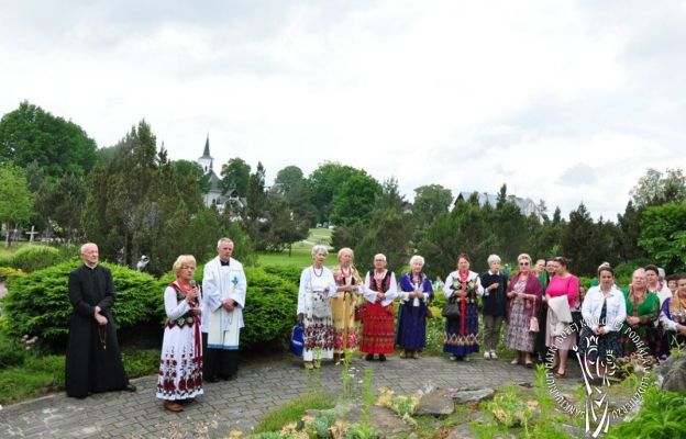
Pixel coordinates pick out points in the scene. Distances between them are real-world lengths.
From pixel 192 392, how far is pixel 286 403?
1100 mm

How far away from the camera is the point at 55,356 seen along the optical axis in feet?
24.9

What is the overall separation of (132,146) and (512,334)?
10.4m

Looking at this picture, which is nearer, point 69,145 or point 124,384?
point 124,384

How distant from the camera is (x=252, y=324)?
8.12m

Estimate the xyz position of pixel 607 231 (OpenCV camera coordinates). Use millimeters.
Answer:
(9716, 424, 19938)

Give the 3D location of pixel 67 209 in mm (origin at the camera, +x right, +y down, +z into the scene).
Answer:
(-15839, -601, 31203)

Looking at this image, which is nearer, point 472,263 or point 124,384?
point 124,384

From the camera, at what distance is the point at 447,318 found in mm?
8875

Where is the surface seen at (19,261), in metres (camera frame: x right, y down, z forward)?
(-10.75, 1.41, 18.02)

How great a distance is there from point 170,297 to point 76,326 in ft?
4.53

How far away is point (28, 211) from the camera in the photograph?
36.1m

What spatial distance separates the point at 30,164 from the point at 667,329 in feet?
182

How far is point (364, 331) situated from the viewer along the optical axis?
8.69 m

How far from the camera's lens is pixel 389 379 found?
300 inches

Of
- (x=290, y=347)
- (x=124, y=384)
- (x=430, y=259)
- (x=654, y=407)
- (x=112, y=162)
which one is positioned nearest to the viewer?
(x=654, y=407)

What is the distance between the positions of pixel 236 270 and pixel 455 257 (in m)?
11.2

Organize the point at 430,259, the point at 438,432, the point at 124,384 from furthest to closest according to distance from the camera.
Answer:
the point at 430,259, the point at 124,384, the point at 438,432

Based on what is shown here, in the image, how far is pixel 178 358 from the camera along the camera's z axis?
20.5ft

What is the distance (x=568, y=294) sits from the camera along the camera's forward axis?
8133mm

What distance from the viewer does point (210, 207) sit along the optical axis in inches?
605

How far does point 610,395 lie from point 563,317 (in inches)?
94.1

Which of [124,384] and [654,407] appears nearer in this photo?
[654,407]
